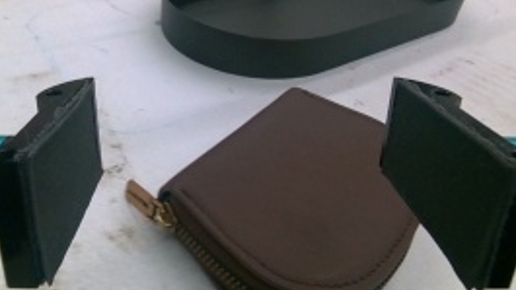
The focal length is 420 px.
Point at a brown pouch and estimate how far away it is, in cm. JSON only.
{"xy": [283, 209], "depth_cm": 16.2}
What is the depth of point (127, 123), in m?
0.238
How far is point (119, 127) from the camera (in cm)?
23.4
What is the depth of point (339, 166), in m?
0.183
